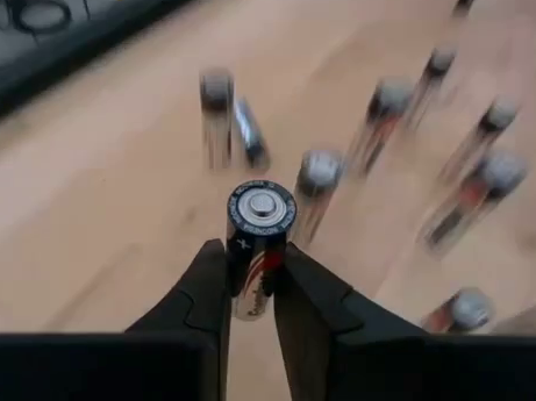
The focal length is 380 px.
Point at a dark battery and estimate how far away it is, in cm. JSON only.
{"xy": [464, 313], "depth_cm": 10.3}
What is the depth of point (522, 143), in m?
0.198
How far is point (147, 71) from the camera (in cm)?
23.3
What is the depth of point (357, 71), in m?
0.235
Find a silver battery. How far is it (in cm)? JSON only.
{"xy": [215, 81], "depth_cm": 15.2}
